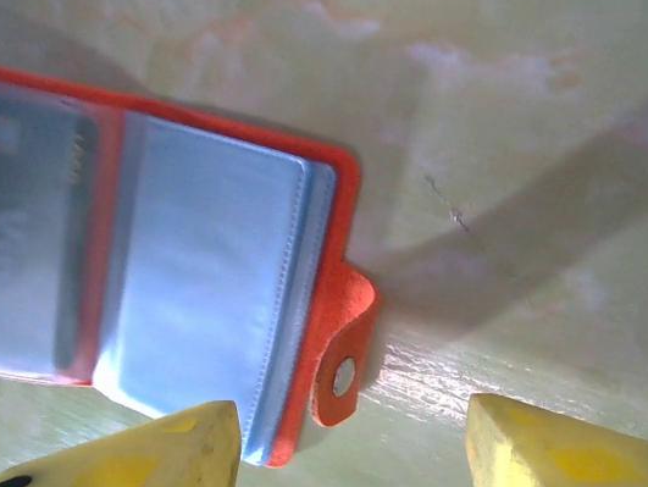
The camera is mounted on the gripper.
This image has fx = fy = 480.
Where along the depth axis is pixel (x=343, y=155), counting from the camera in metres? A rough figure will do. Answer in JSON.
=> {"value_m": 0.13}
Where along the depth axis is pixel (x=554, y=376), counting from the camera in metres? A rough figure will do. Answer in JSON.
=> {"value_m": 0.12}
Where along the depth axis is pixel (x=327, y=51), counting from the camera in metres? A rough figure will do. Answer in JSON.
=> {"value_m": 0.13}
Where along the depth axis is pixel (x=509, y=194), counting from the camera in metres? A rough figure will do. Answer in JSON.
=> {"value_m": 0.11}
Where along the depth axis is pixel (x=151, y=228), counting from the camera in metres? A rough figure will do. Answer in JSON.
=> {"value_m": 0.14}
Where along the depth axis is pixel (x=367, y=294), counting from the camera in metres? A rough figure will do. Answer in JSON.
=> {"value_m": 0.13}
